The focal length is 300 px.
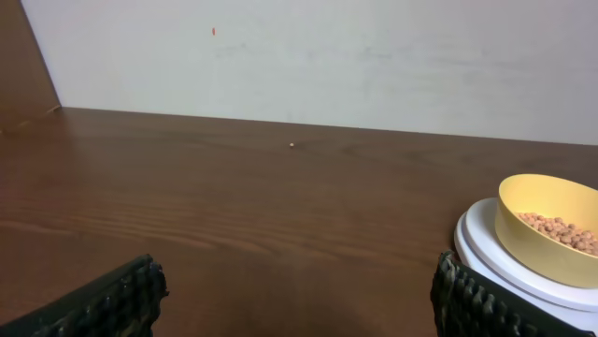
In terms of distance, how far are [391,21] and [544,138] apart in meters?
0.386

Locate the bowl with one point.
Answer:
(552, 229)

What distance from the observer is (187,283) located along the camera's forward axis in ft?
0.923

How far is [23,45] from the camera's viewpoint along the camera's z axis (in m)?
0.554

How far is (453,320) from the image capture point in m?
0.090

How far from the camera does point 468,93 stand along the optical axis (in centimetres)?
55.7

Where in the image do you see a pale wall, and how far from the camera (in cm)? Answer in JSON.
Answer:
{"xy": [375, 56], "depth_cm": 53.6}

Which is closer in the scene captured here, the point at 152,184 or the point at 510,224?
the point at 510,224

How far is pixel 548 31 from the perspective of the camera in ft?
1.626

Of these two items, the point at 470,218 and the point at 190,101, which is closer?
the point at 470,218

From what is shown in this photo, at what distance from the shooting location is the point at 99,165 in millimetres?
449

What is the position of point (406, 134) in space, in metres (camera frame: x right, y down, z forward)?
(0.207, -0.068, 0.595)

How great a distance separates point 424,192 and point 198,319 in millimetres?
327

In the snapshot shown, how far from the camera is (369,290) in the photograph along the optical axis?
0.932 ft

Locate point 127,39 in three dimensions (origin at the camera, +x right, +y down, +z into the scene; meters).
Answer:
(-0.322, -0.239, 0.557)

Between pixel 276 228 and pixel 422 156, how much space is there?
11.95 inches

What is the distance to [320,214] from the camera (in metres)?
0.376

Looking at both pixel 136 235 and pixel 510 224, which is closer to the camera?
pixel 510 224

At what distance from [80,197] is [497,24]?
2.208 feet
